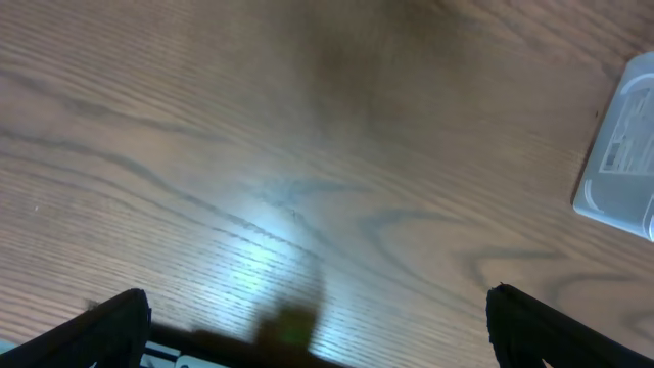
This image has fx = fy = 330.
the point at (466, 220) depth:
33.7 cm
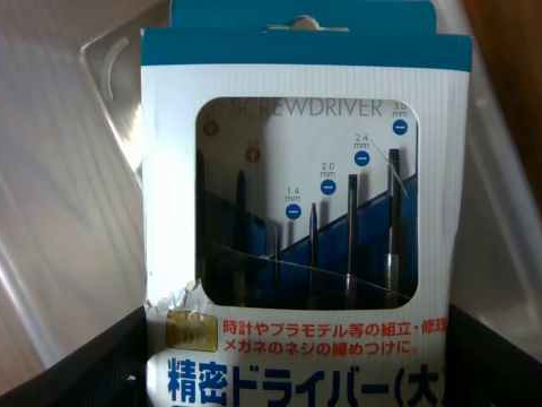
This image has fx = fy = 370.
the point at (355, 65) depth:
8.1 cm
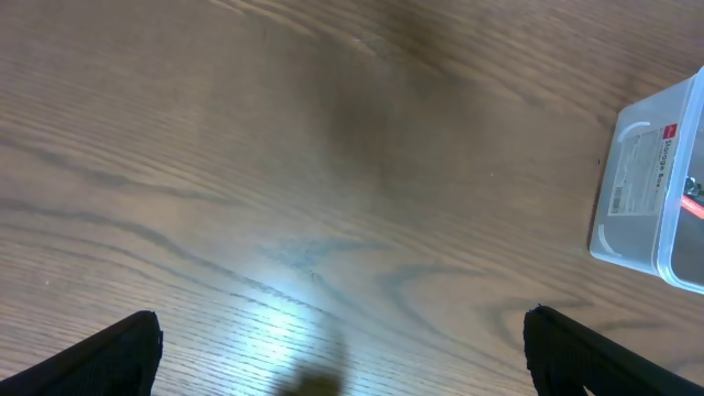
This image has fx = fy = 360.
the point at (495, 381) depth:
35.8 cm
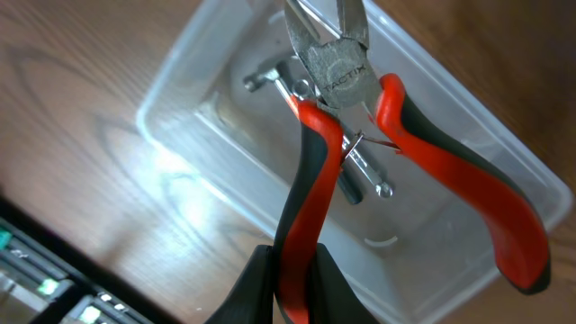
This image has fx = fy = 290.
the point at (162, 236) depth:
36.5 cm
